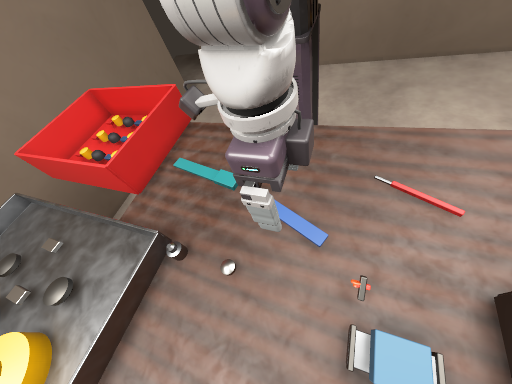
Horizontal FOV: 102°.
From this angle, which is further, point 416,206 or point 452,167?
point 452,167

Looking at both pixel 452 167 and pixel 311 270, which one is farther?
pixel 452 167

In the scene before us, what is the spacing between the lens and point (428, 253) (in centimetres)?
38.0

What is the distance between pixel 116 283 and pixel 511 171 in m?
0.879

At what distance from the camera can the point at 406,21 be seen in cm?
169.8

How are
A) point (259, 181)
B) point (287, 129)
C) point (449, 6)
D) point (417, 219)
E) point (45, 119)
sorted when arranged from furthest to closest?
point (449, 6) → point (45, 119) → point (417, 219) → point (259, 181) → point (287, 129)

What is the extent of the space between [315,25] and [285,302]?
2.661ft

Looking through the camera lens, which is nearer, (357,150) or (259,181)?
(259,181)

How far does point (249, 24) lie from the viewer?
11.0cm

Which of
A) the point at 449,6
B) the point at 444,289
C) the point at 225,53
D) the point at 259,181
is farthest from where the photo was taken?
the point at 449,6

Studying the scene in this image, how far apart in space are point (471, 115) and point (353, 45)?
3.738 ft

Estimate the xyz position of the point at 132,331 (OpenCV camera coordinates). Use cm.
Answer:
(-24.9, 28.1, 42.2)

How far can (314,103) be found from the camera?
0.885 meters

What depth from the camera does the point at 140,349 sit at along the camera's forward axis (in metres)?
0.401

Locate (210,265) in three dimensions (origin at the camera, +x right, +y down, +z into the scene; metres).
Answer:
(-0.100, 0.162, 0.462)

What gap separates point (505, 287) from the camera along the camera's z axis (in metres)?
0.330

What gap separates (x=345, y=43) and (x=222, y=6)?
2408 millimetres

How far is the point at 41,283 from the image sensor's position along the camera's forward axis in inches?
20.82

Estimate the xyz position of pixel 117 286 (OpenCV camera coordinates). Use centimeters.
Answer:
(-31.5, 21.5, 47.6)

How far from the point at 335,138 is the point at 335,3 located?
1.882 meters

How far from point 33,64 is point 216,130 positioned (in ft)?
3.986

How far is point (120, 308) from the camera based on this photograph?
0.406 meters

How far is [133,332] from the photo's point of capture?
0.421 meters
